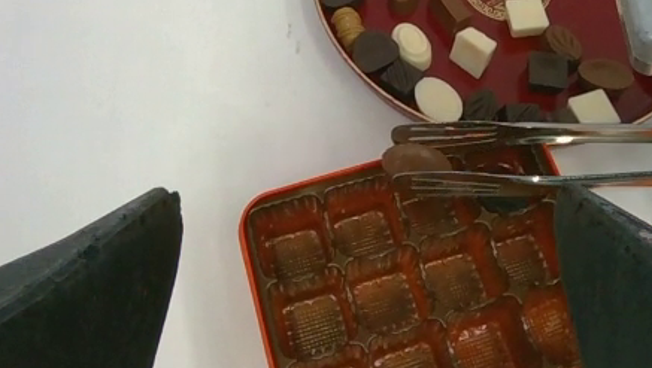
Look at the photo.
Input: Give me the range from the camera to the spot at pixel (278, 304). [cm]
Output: Approximately 38.5 centimeters.
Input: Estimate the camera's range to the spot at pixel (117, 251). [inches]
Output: Roughly 4.5 inches.
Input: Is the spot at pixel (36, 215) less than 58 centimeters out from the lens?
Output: yes
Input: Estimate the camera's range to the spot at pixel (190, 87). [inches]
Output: Somewhere near 18.1 inches.
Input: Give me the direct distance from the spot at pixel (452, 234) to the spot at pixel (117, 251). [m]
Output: About 0.301 meters, straight-line.
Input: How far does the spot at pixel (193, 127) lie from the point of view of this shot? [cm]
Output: It's about 44.7 centimeters away.
